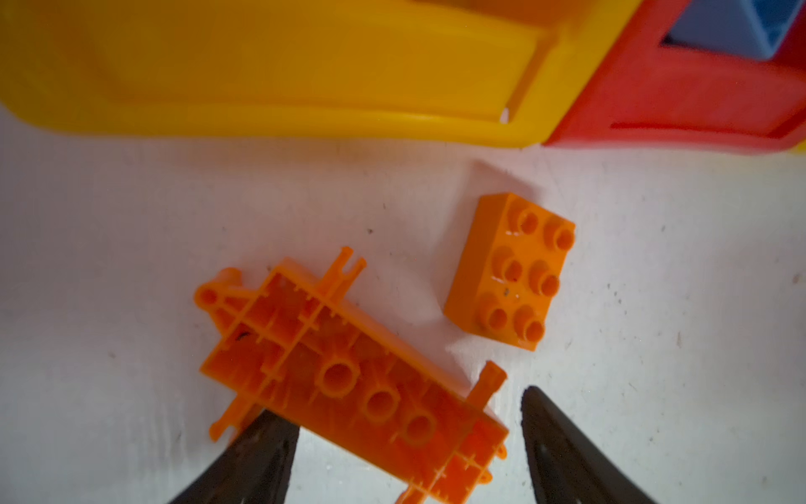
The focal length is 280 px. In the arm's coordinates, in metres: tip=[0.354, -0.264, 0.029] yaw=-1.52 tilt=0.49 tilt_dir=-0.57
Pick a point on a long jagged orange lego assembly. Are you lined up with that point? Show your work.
Long jagged orange lego assembly: at (309, 361)
Going straight down, the gripper lands at: (403, 411)
Offset right in the image ≈ -0.029 m
Offset up in the image ≈ 0.022 m
Image right, in the arm's axes = (cos(yaw), sin(yaw)) = (cos(-1.52), sin(-1.52)) = (0.051, -0.999)
Image up, in the arm's axes = (-sin(yaw), cos(yaw)) = (0.999, 0.051)
Move = offset right × image right + offset up × image up = -0.029 × (0.051, -0.999) + 0.022 × (0.999, 0.051) = (0.020, 0.030) m
New position = tip + move = (0.354, -0.264) + (0.020, 0.030) = (0.374, -0.234) m
Length of the move = √(0.020² + 0.030²) = 0.036 m
Lined up (within 0.02 m)? 0.036 ≥ 0.02, so no
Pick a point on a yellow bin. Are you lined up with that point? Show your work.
Yellow bin: at (463, 70)
Going straight down, the gripper lands at: (403, 411)
Offset right in the image ≈ 0.008 m
Offset up in the image ≈ 0.091 m
Image right, in the arm's axes = (cos(yaw), sin(yaw)) = (cos(-1.52), sin(-1.52)) = (0.051, -0.999)
Image up, in the arm's axes = (-sin(yaw), cos(yaw)) = (0.999, 0.051)
Move = offset right × image right + offset up × image up = 0.008 × (0.051, -0.999) + 0.091 × (0.999, 0.051) = (0.091, -0.003) m
New position = tip + move = (0.354, -0.264) + (0.091, -0.003) = (0.445, -0.267) m
Length of the move = √(0.091² + (-0.003)²) = 0.091 m
Lined up (within 0.02 m)? 0.091 ≥ 0.02, so no
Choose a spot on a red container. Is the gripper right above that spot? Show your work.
Red container: at (661, 93)
Going straight down, the gripper lands at: (403, 411)
Offset right in the image ≈ 0.071 m
Offset up in the image ≈ 0.093 m
Image right, in the arm's axes = (cos(yaw), sin(yaw)) = (cos(-1.52), sin(-1.52)) = (0.051, -0.999)
Image up, in the arm's axes = (-sin(yaw), cos(yaw)) = (0.999, 0.051)
Move = offset right × image right + offset up × image up = 0.071 × (0.051, -0.999) + 0.093 × (0.999, 0.051) = (0.097, -0.066) m
New position = tip + move = (0.354, -0.264) + (0.097, -0.066) = (0.451, -0.330) m
Length of the move = √(0.097² + (-0.066)²) = 0.117 m
Lined up (within 0.02 m)? 0.117 ≥ 0.02, so no
